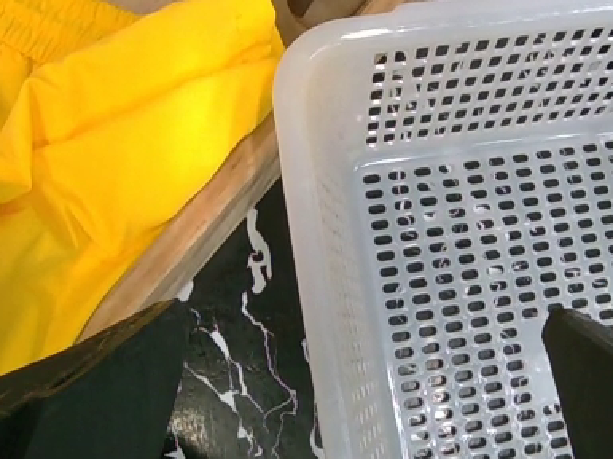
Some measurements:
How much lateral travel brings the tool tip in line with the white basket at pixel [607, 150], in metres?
right: 0.147 m

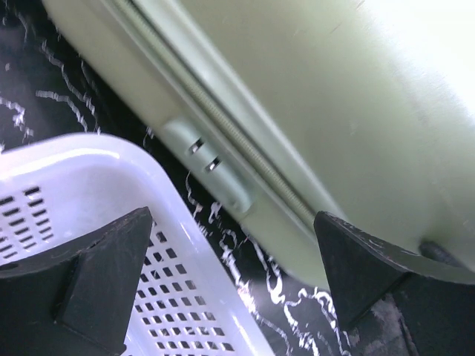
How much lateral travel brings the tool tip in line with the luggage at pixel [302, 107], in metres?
right: 0.034 m

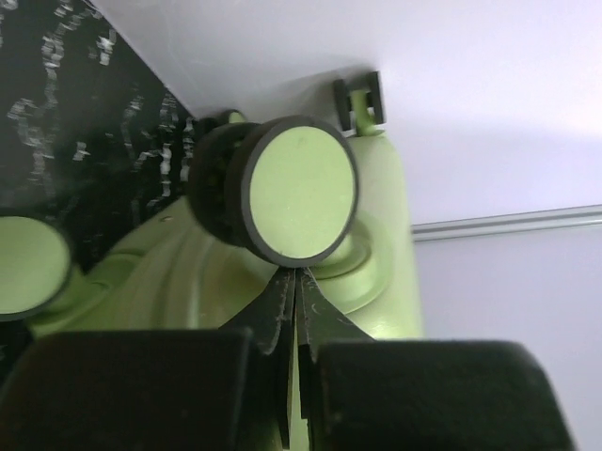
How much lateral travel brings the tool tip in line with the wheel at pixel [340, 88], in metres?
right: 0.040 m

